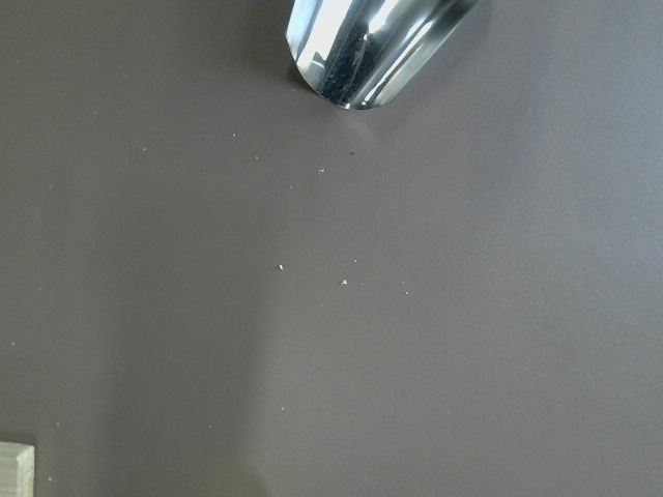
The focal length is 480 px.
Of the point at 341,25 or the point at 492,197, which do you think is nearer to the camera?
the point at 341,25

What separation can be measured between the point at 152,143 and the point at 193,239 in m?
0.06

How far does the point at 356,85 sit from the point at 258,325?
15.3 cm

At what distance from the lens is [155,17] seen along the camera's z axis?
0.28 meters

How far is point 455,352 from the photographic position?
0.29 metres

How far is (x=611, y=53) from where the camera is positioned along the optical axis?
279 millimetres

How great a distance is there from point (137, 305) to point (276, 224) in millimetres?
99

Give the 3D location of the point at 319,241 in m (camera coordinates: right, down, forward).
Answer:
(-0.008, -0.003, 0.288)

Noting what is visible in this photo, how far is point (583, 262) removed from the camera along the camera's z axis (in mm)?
288

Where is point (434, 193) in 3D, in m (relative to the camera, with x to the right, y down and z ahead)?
(0.061, -0.032, 0.286)

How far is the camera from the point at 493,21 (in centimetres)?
27.8

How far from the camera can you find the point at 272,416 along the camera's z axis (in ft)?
0.97

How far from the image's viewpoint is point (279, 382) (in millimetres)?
295

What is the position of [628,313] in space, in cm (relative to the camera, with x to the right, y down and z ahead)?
(17.9, 4.0, 29.0)

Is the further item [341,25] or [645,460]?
[645,460]

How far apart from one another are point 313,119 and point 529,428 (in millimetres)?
230

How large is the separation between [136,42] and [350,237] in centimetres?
17.1

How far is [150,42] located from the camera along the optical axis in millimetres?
281

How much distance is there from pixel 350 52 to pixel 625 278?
21.0cm

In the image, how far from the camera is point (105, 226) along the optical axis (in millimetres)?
289
